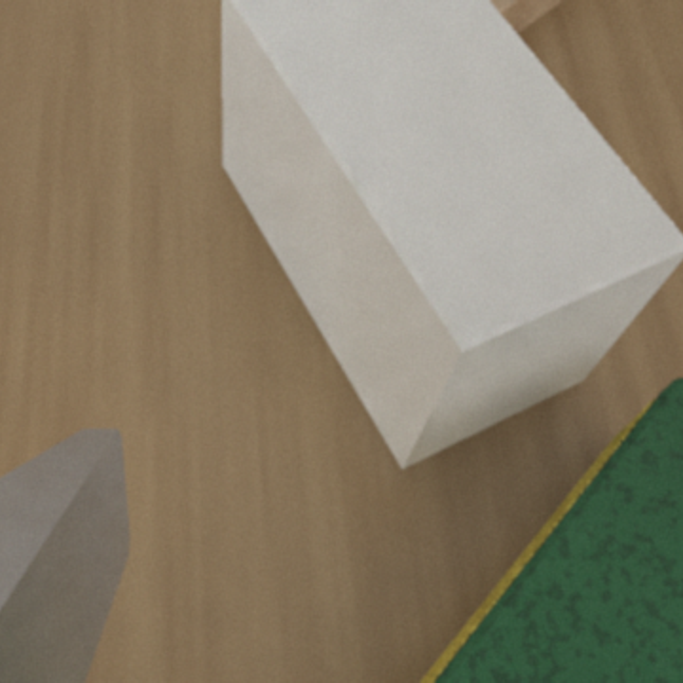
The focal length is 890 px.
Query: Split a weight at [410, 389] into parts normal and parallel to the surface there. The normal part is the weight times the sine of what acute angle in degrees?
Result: 0
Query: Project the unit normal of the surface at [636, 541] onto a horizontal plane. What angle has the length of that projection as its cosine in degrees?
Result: 90
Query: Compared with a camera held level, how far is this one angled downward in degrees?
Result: 61
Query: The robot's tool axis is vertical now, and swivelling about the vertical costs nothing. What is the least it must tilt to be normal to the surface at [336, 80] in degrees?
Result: 0
